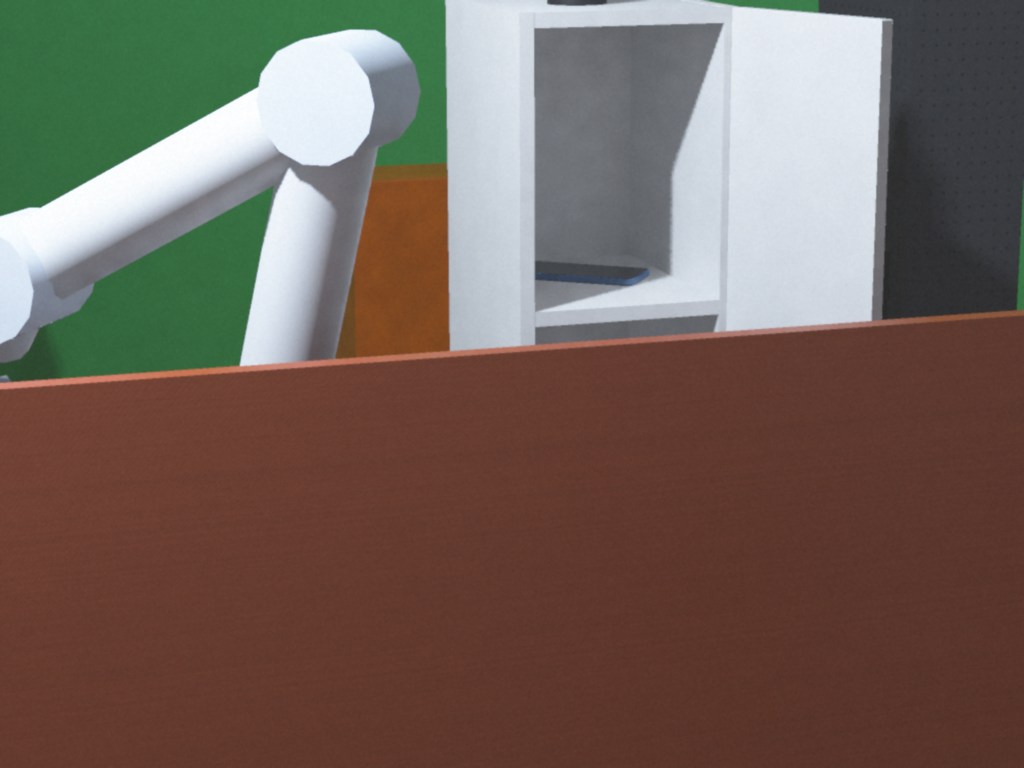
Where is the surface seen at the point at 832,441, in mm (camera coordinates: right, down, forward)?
(277, 50, 1849)

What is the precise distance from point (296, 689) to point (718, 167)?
0.803 metres

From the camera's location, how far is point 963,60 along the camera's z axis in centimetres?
292.5

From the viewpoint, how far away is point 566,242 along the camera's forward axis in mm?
2527

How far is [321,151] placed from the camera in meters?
1.788

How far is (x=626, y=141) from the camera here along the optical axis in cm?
252.0

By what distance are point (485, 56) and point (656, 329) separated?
0.401m

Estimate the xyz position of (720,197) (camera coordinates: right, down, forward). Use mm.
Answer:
(221, -198, 2266)

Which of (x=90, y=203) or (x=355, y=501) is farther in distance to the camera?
(x=90, y=203)

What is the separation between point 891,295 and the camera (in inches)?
118.51

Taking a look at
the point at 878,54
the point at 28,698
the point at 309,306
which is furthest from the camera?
the point at 878,54

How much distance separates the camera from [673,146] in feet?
7.831

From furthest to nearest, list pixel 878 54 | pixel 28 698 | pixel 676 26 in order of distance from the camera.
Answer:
pixel 676 26 → pixel 878 54 → pixel 28 698

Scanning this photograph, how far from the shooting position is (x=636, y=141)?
8.203 feet

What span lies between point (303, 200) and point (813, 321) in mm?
611

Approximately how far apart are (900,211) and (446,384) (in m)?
1.386

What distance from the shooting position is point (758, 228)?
7.325 feet

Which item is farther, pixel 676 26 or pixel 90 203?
pixel 676 26

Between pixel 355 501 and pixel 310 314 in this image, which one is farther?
pixel 310 314

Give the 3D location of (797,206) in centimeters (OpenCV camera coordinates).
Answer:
(29.1, -18.1, 217.8)

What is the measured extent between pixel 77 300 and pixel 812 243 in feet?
2.421

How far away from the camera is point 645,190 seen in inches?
97.78

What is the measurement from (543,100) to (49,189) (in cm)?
311.7
